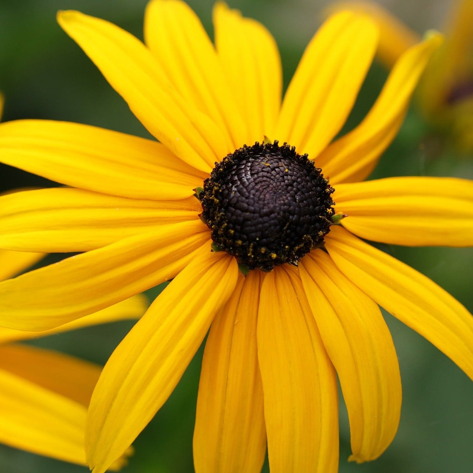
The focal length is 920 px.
Q: Estimate how far from the lens the yellow petal at column 355, row 353 is. Report lengths in cm.
A: 10.9 centimeters
Q: Distance from the surface at column 126, row 253 to the yellow petal at column 355, row 353, in cm?
A: 2.9 centimeters
Q: What's the depth to the dark florets on disc, in cm?
A: 11.0 centimeters
Q: I'd like to know the distance between the surface at column 68, row 273 and the dark florets on disc at column 267, row 206. Report lengths in cm.
A: 2.5 centimeters
Q: Guess how far the surface at column 126, row 253 is from the lens. Report lengths in cm.
A: 10.6 centimeters
Q: The surface at column 210, row 98 is how far from the surface at column 100, row 226, in cm?
A: 2.4 centimeters
Q: What distance separates the surface at column 68, row 273 from the camera, in cm?
A: 10.5 centimeters
Q: The surface at column 100, row 226 — depth, in cm?
A: 10.9 centimeters
